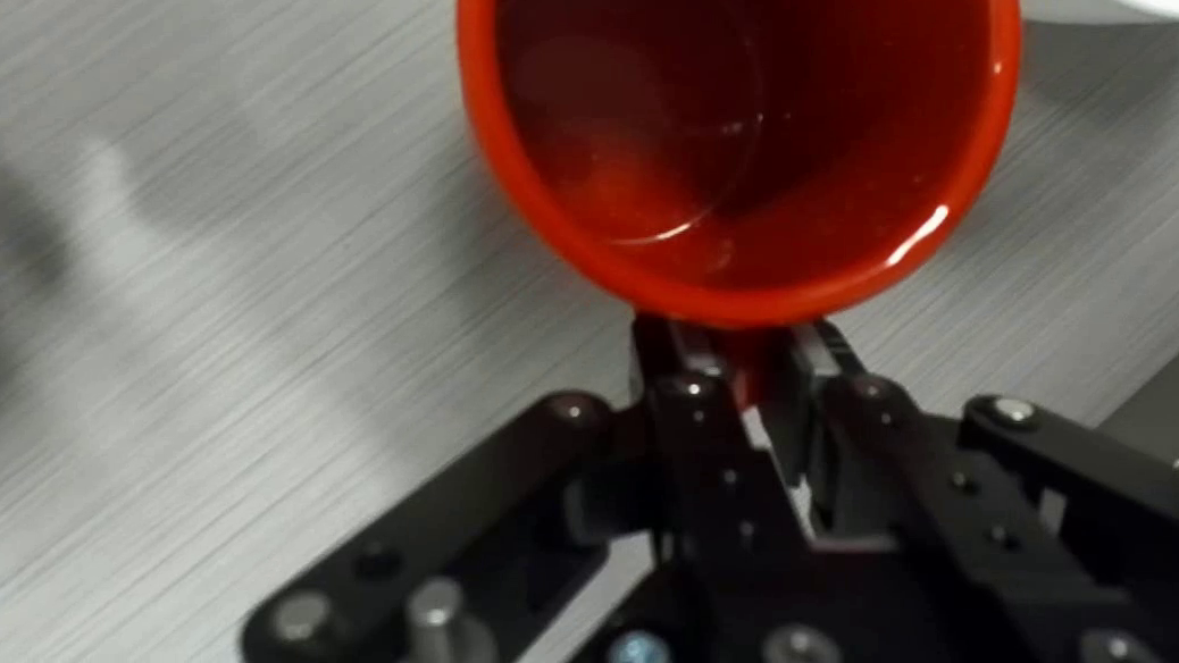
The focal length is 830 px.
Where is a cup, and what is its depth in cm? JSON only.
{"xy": [741, 19], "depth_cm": 20.3}
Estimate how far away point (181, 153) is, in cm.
22.5
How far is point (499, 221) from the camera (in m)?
0.242
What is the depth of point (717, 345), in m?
0.156
